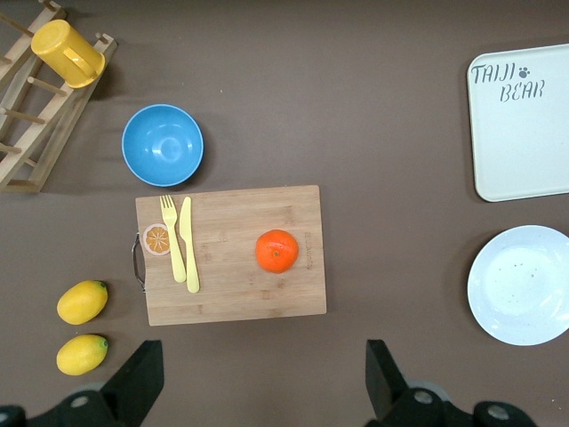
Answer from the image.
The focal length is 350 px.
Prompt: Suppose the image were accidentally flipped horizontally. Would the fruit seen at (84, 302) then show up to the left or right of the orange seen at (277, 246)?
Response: right

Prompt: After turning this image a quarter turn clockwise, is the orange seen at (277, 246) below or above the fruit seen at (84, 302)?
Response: below

